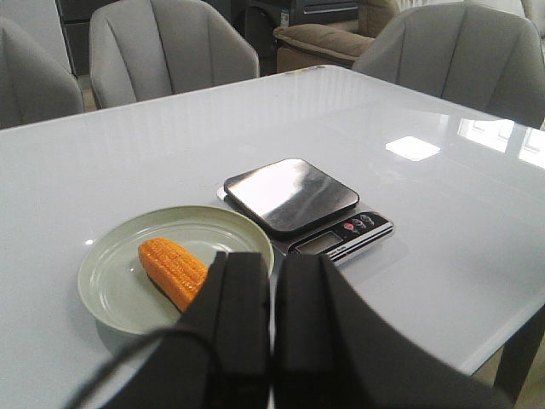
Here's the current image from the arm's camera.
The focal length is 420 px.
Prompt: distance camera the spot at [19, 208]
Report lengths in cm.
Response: 56.8 centimetres

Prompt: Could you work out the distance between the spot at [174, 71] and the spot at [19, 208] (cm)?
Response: 76.1 centimetres

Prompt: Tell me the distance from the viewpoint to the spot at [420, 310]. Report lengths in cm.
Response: 42.6 centimetres

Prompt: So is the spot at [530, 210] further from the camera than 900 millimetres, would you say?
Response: no

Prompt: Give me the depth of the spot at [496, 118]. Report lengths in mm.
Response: 863 millimetres

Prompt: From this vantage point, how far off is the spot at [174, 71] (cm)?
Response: 123.3 centimetres

